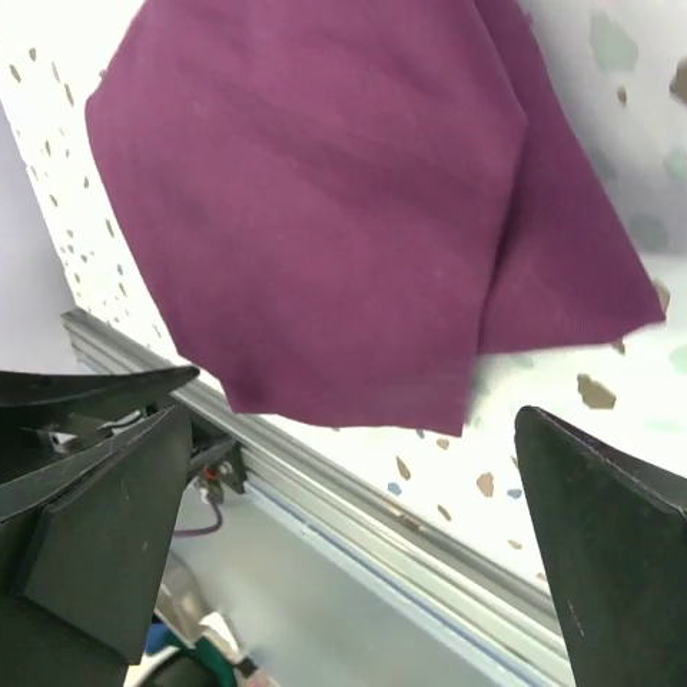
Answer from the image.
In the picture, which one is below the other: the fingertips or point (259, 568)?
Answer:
point (259, 568)
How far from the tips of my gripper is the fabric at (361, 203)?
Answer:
9.3 cm
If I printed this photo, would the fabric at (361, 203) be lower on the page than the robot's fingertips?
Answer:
no
